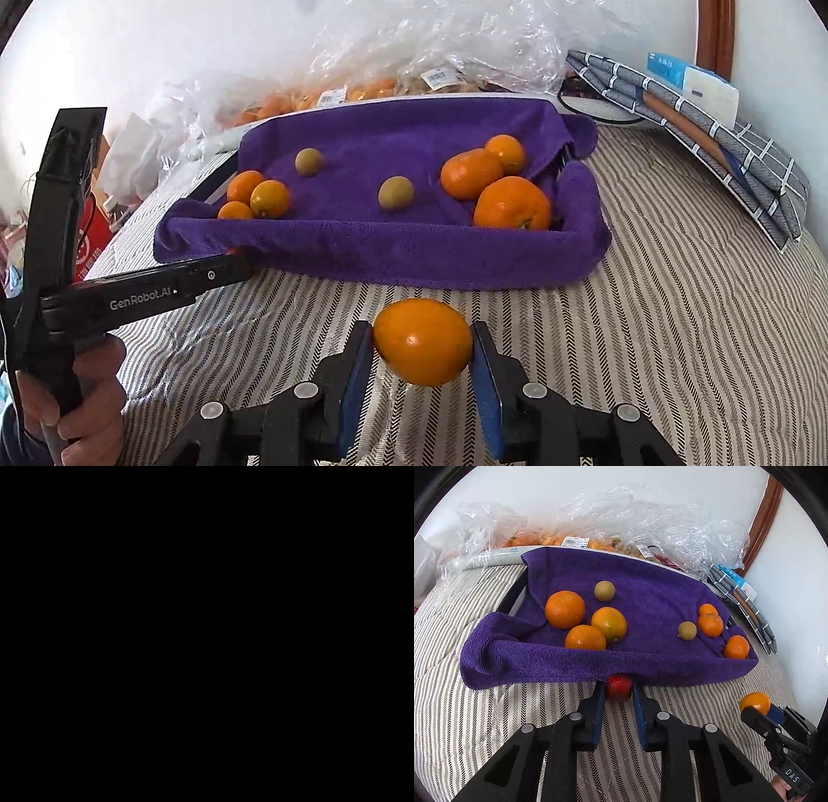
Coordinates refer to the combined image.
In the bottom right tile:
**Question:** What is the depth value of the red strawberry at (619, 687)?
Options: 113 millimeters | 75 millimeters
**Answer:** 113 millimeters

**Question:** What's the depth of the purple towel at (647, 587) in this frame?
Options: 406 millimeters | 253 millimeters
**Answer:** 253 millimeters

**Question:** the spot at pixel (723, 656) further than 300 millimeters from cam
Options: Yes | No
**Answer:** No

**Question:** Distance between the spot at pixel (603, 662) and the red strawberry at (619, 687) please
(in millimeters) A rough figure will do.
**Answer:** 22 millimeters

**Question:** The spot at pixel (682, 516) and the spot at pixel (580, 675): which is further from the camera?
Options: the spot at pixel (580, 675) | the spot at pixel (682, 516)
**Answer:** the spot at pixel (682, 516)

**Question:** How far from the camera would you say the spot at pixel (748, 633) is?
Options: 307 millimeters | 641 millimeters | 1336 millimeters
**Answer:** 307 millimeters

